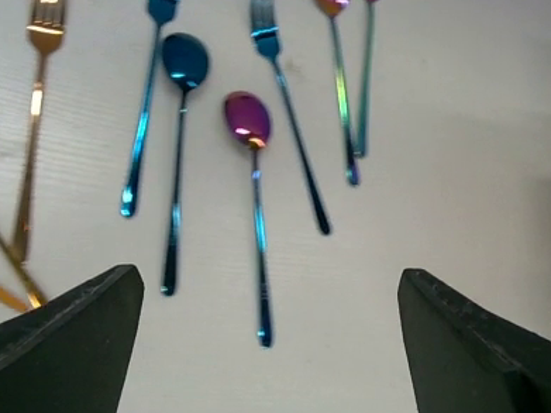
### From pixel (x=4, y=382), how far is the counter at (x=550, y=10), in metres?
0.677 m

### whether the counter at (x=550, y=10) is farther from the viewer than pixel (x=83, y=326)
Yes

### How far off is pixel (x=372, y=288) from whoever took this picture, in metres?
0.473 m

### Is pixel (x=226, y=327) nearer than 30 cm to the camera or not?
No

